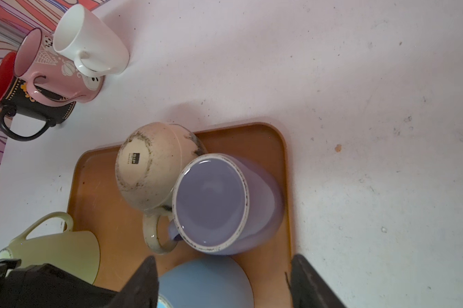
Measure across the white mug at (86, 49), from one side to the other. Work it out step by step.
True size ≈ 8.7 cm
Opposite edges: (74, 64), (107, 26)
Size in pixels = √((107 - 74)² + (64 - 26)²) = 50 px
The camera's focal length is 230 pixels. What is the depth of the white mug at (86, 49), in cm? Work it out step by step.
Distance = focal length · true size / size in pixels = 230 · 8.7 / 50 = 40.0 cm
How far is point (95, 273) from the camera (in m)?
0.349
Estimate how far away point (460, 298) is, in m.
0.175
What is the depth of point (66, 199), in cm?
43.9
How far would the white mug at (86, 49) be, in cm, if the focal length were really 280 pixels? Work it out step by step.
Distance = focal length · true size / size in pixels = 280 · 8.7 / 50 = 48.7 cm
